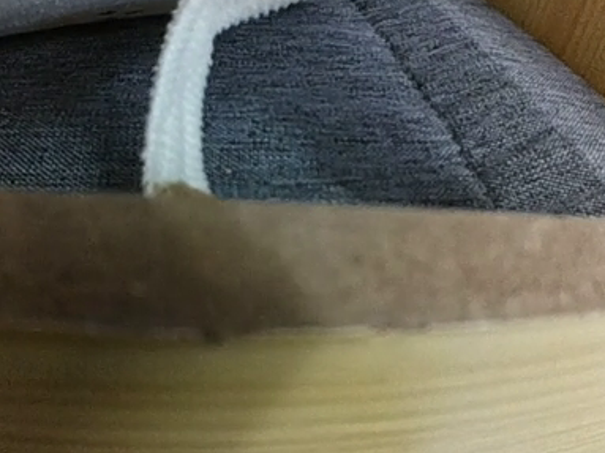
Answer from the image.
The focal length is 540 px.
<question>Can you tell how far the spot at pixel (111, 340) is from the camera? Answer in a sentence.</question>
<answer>From the viewpoint of this photo, the spot at pixel (111, 340) is 1.0 in away.</answer>
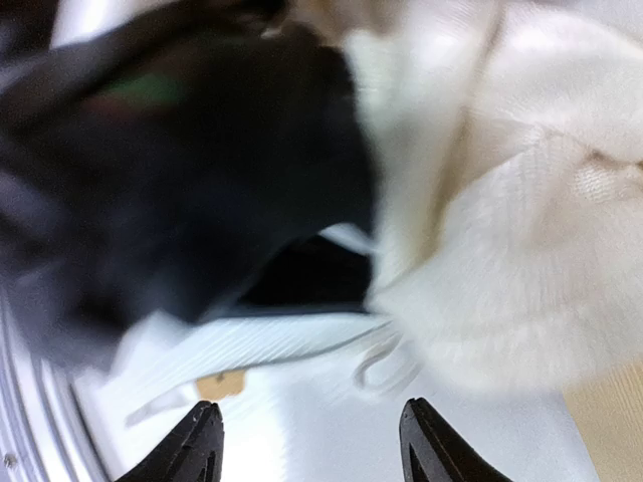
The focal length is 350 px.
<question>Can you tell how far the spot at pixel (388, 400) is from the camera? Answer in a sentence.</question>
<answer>From the viewpoint of this photo, the spot at pixel (388, 400) is 5.1 in away.</answer>
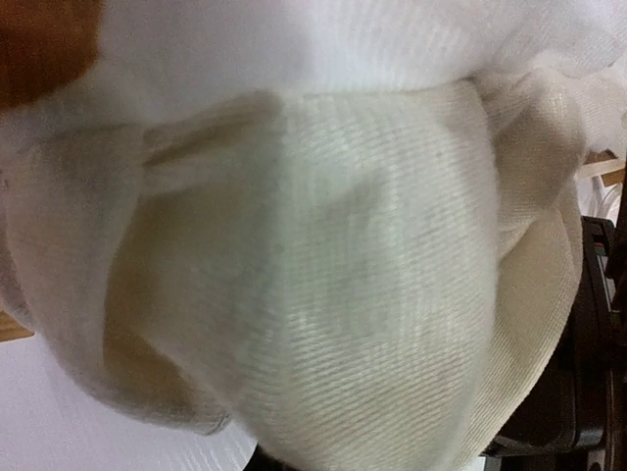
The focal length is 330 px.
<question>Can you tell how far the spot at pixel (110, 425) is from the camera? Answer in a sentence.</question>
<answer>From the viewpoint of this photo, the spot at pixel (110, 425) is 4.8 in away.</answer>
